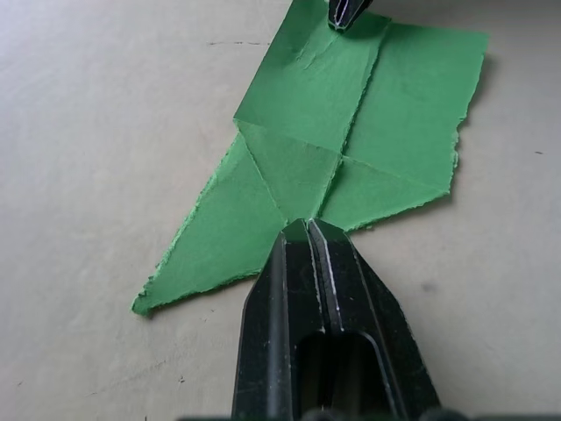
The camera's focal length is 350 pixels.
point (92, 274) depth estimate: 0.102 m
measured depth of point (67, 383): 0.089 m
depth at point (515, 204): 0.116 m
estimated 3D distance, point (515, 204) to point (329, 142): 0.067 m
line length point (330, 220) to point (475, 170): 0.057 m
